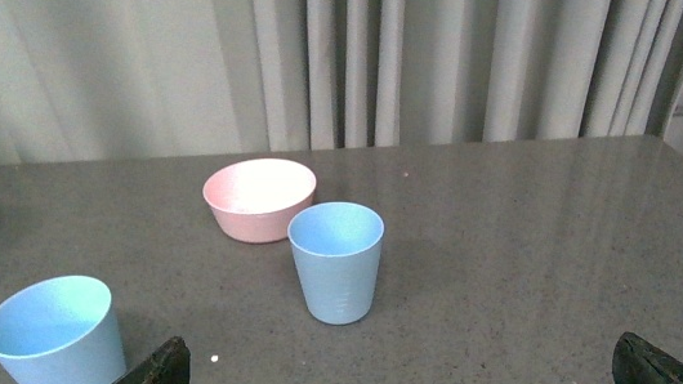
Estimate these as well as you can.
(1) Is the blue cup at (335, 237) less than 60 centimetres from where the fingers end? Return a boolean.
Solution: True
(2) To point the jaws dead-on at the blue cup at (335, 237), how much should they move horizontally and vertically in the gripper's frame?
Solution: Left by 2.8 centimetres / down by 15.8 centimetres
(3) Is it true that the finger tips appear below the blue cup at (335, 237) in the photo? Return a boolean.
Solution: True
